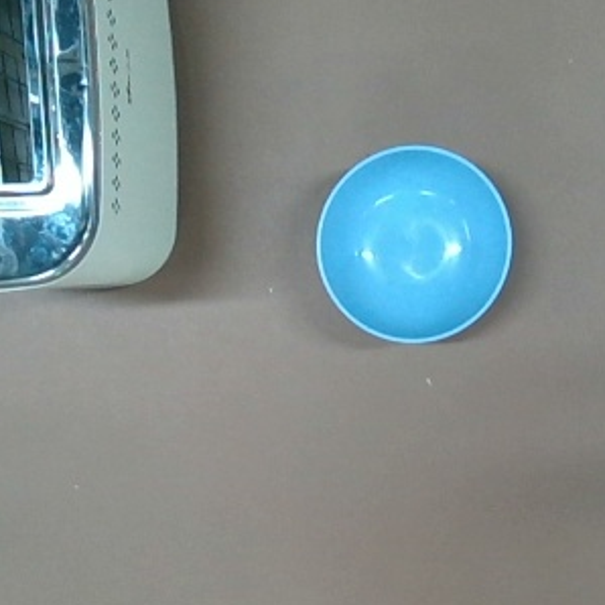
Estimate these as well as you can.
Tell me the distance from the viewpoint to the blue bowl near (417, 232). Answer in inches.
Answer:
22.7
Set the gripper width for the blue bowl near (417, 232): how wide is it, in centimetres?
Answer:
13.6
